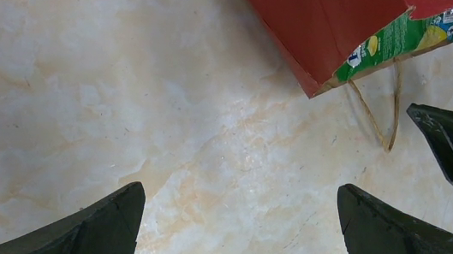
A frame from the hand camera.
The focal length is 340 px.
Relative to the jaws, the side-to-side position of the green packet @ (407, 34) is 158 mm right.
In the gripper's forward direction, the gap from the tips to the green packet @ (407, 34) measures 210 mm.
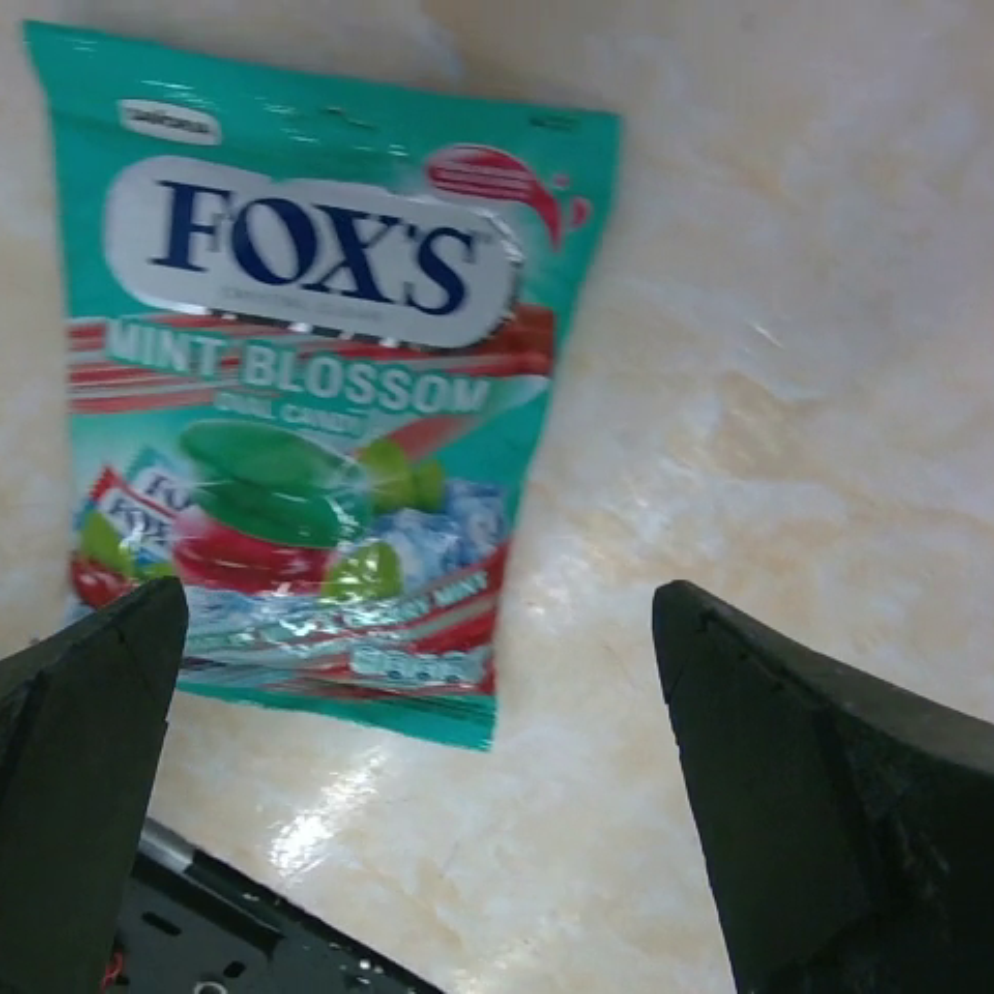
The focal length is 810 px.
Relative to the jaws, the side-to-side position of the teal mint candy packet @ (324, 270) is 23 mm left.
In the gripper's forward direction, the gap from the tips to the teal mint candy packet @ (324, 270) measures 81 mm.
